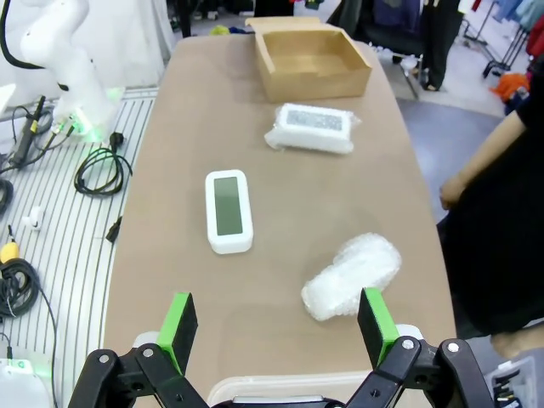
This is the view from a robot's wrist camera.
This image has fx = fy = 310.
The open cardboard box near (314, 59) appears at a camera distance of 77.7 centimeters.
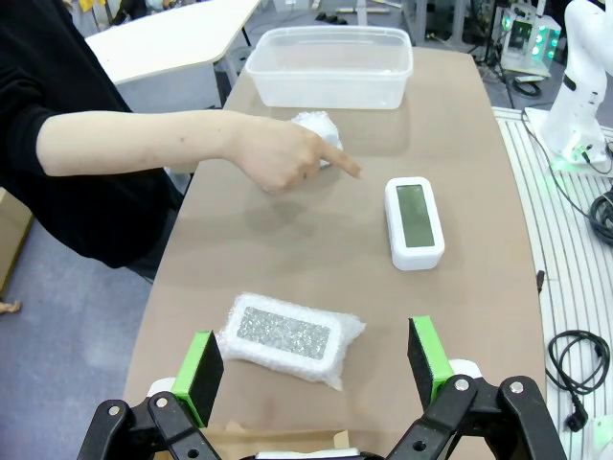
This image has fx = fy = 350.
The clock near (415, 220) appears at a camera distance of 47.9 centimeters.
